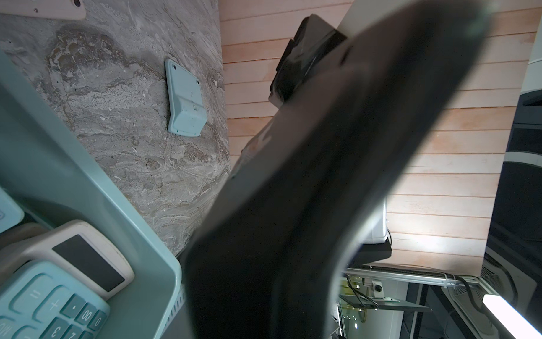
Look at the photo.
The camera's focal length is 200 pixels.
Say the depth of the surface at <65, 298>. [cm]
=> 16.6 cm
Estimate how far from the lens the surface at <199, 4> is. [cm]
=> 53.7 cm
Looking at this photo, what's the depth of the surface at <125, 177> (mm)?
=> 327 mm
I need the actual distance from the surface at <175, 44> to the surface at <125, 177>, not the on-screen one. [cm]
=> 29.9 cm
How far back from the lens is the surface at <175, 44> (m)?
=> 0.443 m
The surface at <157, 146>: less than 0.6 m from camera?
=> yes
